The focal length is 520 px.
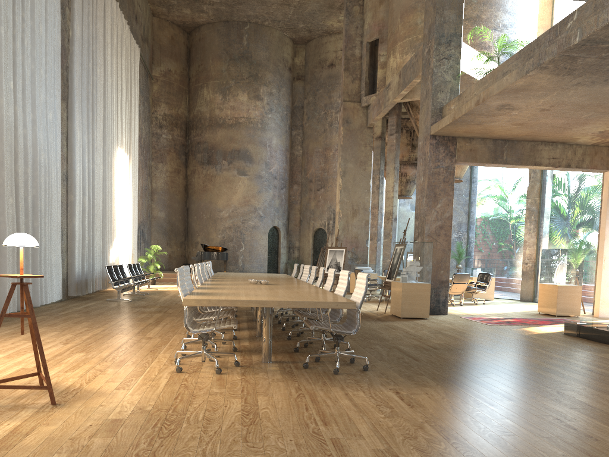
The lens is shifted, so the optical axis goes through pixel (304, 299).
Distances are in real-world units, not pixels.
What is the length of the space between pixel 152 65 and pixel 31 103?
15.3 meters

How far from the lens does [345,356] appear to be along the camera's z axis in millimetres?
5559

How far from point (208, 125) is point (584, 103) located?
1835cm

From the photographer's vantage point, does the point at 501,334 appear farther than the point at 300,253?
No

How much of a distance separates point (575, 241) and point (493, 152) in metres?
27.8

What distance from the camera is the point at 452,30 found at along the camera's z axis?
11025 mm

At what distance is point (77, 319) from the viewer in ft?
28.9

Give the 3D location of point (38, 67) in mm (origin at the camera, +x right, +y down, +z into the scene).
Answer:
(-5019, -4377, 9879)

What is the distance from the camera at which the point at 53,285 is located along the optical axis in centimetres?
1093

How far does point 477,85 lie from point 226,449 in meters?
8.75

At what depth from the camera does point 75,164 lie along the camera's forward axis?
1219cm

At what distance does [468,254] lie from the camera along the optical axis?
30.2 m

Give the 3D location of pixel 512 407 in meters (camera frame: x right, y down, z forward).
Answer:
(1.69, 0.88, 4.24)

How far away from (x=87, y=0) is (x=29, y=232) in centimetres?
685

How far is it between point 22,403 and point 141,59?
2016cm

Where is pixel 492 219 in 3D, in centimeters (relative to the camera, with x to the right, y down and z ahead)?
(1277, -544, 3558)

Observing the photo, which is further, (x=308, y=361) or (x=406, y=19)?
(x=406, y=19)

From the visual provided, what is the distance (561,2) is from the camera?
106ft

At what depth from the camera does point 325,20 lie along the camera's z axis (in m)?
22.9

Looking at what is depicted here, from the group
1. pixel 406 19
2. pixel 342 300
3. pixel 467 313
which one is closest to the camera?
pixel 342 300

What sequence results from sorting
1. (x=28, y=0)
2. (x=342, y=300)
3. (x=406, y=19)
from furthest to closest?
(x=406, y=19), (x=28, y=0), (x=342, y=300)

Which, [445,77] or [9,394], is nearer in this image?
[9,394]

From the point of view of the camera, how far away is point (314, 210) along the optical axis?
25274 millimetres
